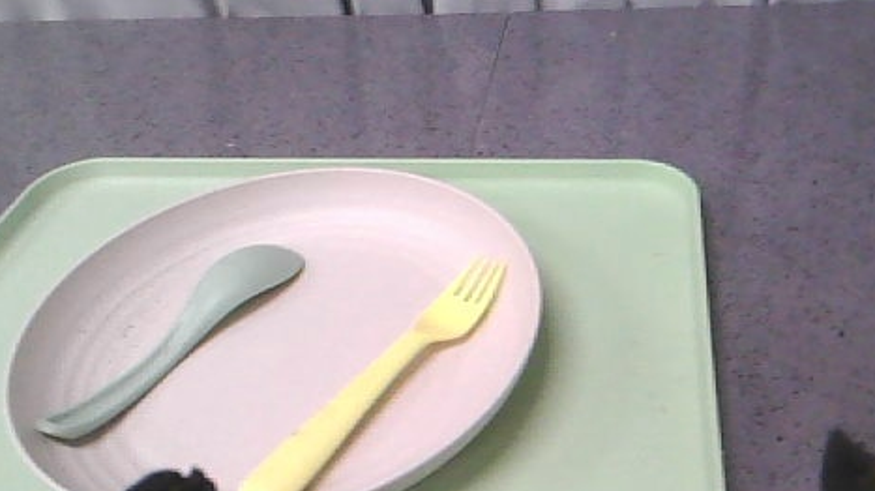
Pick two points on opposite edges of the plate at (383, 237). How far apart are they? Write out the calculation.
Actual span: about 21.7 cm
Edges: (15, 434), (536, 274)
Span in pixels = sqrt((536 - 15)^2 + (434 - 274)^2) = 545 px
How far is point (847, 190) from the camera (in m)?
0.49
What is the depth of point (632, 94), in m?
0.59
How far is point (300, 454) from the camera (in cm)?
36.0
